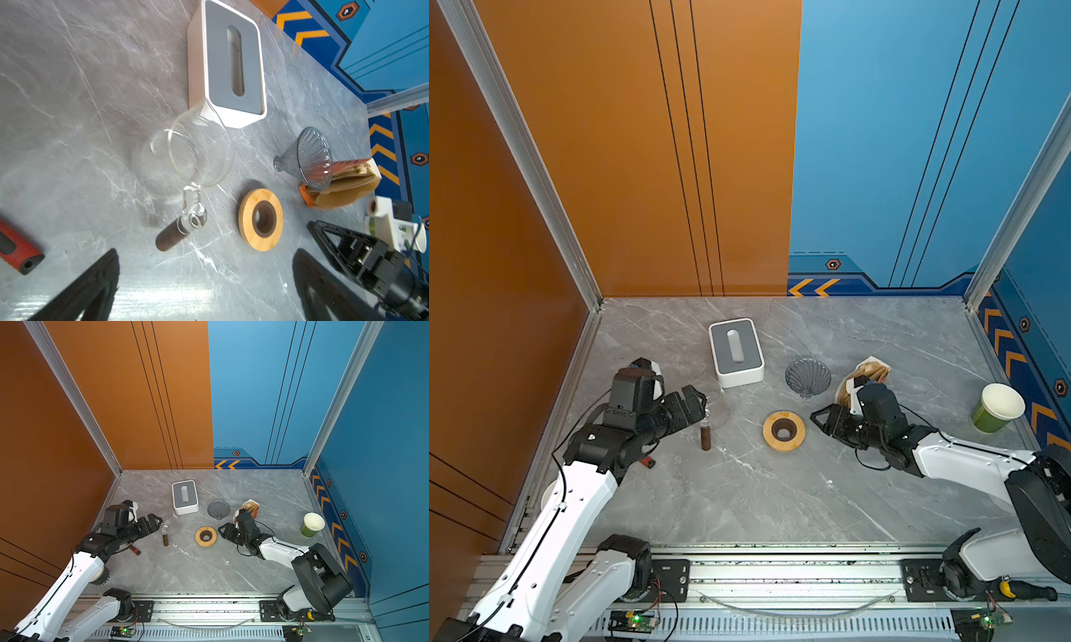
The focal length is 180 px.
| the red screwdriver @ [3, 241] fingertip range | 8.0 in |
